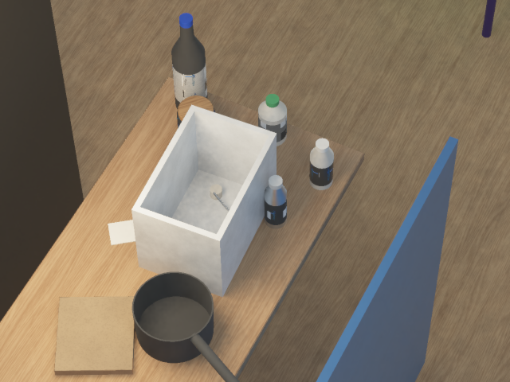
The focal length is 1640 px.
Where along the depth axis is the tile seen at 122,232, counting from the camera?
11.9 ft

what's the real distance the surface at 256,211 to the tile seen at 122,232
1.0 ft

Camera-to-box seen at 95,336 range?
11.4 ft

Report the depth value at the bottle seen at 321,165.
11.9 ft

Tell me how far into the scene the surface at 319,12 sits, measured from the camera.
16.7 ft

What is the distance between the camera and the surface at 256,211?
11.7 ft

